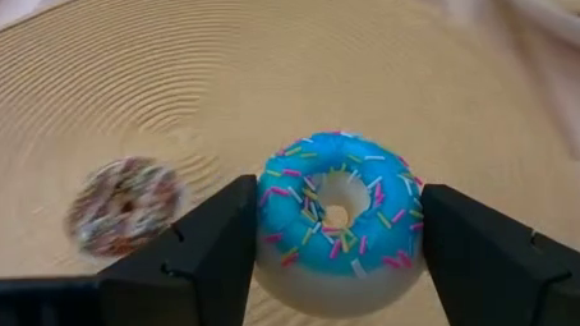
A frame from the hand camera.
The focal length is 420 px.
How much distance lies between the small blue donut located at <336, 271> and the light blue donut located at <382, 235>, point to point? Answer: 1.3cm.
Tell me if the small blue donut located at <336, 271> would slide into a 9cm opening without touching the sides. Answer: Yes.
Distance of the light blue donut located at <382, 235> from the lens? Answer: 9.4cm.
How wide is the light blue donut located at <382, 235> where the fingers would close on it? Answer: 3.9cm.
